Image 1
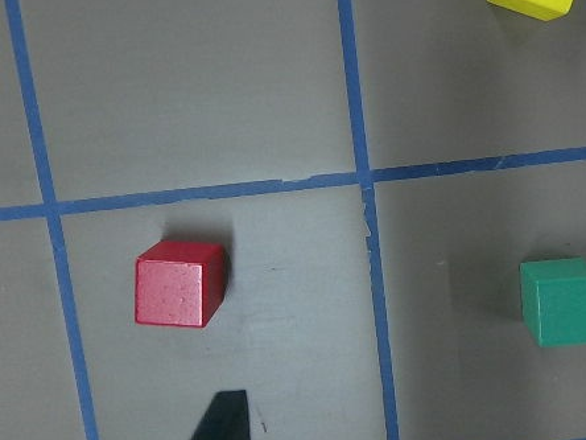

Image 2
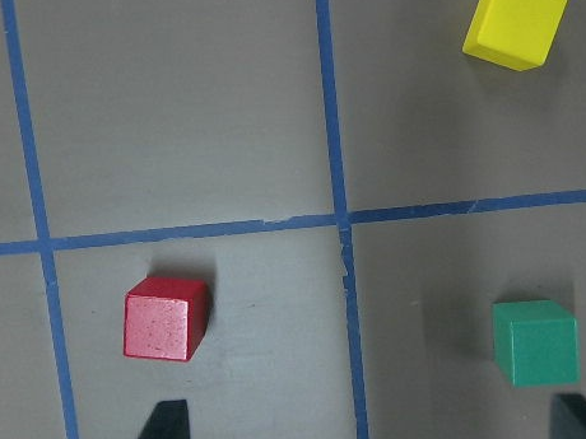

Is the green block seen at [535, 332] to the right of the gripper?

yes

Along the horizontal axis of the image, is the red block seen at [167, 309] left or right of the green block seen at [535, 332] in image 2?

left

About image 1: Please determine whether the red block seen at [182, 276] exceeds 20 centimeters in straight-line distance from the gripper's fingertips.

yes

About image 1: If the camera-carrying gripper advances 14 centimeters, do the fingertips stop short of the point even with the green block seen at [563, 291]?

yes

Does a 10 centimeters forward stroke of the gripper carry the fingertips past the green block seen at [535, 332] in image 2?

no

